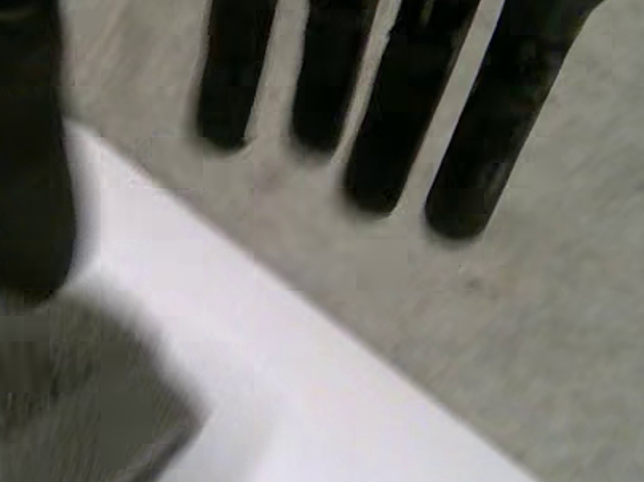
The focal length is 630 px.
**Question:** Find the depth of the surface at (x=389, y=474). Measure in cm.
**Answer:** around 43.1 centimetres

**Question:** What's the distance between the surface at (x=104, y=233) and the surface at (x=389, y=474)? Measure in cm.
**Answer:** around 26.4 centimetres

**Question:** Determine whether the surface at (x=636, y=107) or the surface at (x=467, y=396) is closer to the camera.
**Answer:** the surface at (x=636, y=107)

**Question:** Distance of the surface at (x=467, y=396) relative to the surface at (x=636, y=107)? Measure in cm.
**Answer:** around 27.7 centimetres

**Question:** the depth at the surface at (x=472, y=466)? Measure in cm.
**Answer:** around 52.8 centimetres

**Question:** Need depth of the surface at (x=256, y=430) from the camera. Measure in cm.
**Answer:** around 37.4 centimetres

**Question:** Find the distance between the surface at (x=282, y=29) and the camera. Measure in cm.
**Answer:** around 54.4 centimetres

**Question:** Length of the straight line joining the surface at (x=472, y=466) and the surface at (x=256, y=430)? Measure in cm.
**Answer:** around 23.5 centimetres

